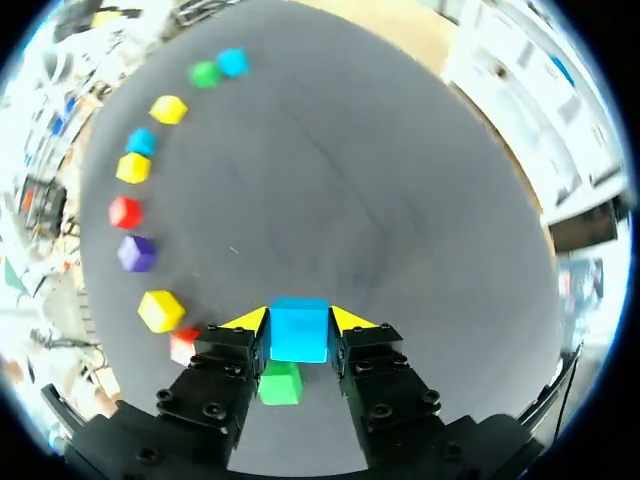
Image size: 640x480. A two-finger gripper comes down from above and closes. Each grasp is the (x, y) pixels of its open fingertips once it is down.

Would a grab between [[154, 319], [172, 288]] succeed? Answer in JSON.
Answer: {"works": true}

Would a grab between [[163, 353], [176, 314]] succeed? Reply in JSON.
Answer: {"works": false, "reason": "finger_hits_object"}

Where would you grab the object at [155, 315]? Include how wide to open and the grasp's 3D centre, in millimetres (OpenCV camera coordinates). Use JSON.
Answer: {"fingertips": [[160, 335], [179, 286]], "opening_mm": 72, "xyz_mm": [-146, 85, 179]}

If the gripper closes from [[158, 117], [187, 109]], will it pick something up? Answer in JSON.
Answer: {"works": true}

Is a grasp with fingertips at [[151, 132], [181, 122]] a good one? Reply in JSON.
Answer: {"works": false, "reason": "slips"}

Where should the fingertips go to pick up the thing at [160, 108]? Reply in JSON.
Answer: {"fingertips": [[161, 131], [184, 97]]}

